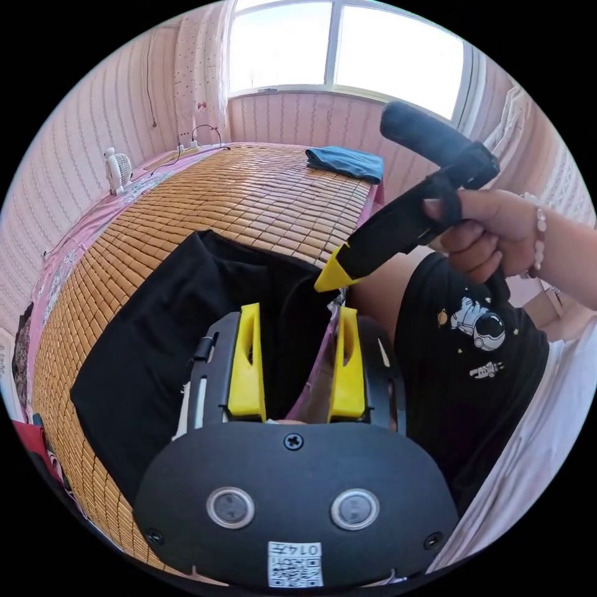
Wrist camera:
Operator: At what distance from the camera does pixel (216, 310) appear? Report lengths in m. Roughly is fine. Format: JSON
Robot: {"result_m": 0.23}
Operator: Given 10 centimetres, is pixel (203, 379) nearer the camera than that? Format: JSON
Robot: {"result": true}
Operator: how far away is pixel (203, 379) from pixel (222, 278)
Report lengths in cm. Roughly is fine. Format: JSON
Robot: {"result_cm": 21}
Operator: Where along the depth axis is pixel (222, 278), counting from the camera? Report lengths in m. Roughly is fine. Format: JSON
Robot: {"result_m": 0.25}
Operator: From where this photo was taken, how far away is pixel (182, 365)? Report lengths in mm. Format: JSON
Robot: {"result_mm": 190}
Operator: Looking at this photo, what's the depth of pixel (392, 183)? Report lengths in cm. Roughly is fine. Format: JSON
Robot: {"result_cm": 105}
